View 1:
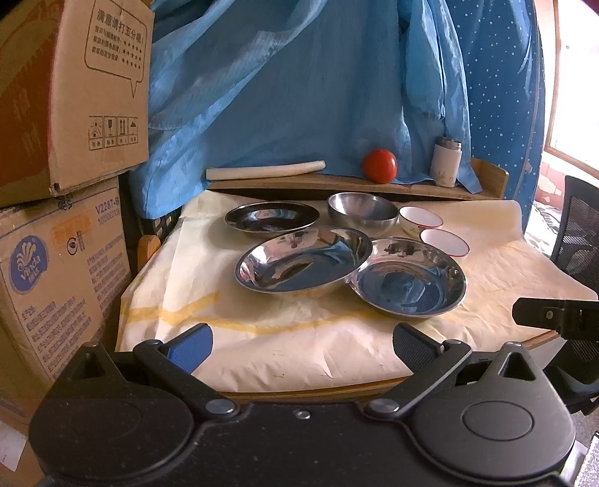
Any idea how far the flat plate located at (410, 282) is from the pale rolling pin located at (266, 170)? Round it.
12 inches
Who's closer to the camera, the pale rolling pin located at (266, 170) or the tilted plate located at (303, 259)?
the tilted plate
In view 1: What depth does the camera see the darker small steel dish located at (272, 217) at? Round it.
20 inches
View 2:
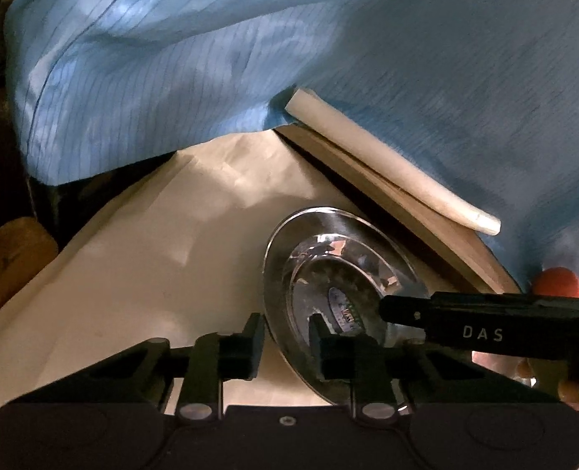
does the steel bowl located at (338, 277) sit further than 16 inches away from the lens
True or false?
false
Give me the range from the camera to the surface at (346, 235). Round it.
8 inches
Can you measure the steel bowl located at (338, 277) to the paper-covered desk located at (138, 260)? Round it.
5 inches
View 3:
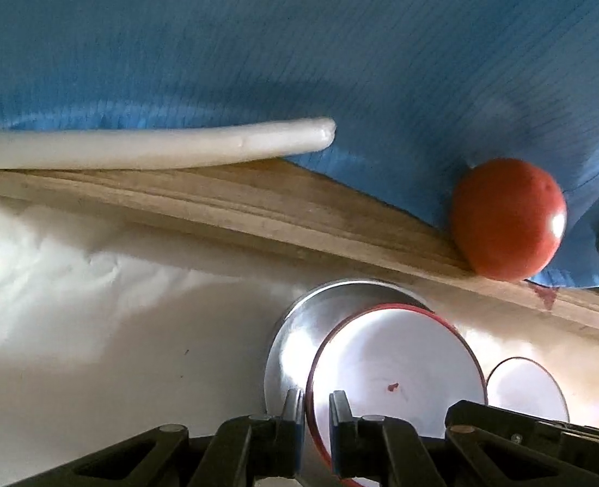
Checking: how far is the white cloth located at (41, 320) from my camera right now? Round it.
8 inches
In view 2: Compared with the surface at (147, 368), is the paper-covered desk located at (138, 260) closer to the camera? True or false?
false
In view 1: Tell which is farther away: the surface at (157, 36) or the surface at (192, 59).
the surface at (192, 59)
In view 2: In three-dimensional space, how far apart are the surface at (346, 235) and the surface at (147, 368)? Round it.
6 inches
